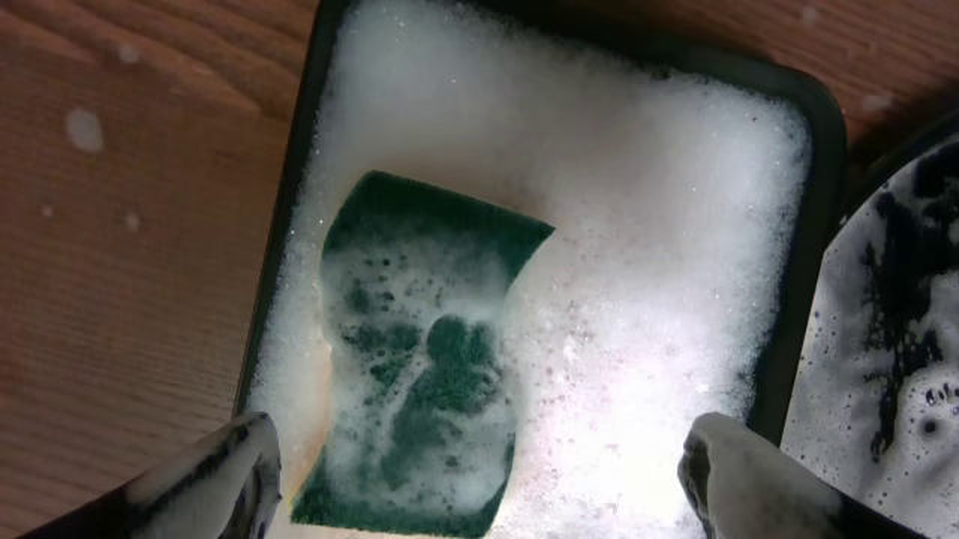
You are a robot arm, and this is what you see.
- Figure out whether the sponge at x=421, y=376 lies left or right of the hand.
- Going by the photo, left.
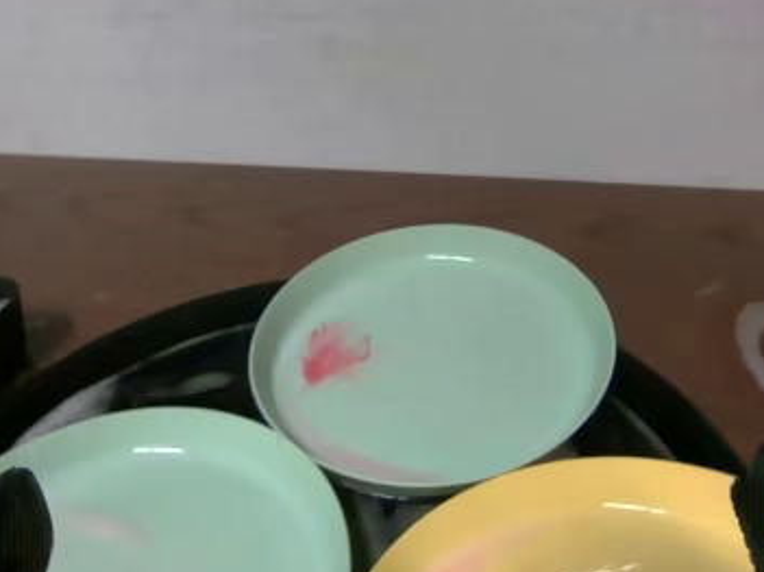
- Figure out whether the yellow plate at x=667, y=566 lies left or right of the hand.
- Going by the photo, right.
